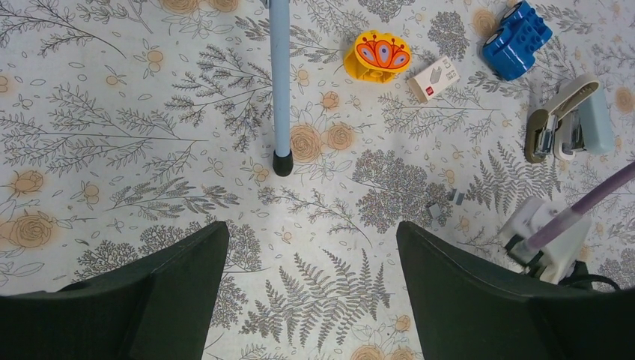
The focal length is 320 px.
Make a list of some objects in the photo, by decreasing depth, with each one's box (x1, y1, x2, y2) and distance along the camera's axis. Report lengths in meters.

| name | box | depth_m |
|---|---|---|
| stapler | [525, 74, 608, 164] | 0.396 |
| blue toy car | [482, 1, 553, 81] | 0.374 |
| white eraser | [407, 56, 460, 104] | 0.359 |
| white plastic device | [499, 196, 592, 284] | 0.245 |
| light blue rod | [269, 0, 291, 158] | 0.241 |

